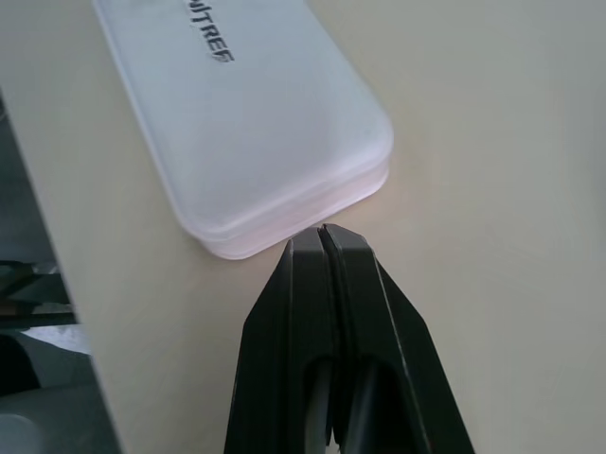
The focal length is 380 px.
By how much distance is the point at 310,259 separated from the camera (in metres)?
0.07

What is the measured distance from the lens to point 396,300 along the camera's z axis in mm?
64

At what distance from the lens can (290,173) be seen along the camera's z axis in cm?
10.9

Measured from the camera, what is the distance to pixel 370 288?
0.213 feet

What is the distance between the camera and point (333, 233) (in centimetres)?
8.5

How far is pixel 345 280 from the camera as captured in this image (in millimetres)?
66

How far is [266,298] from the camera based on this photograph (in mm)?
69

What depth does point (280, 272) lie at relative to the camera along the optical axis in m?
0.07
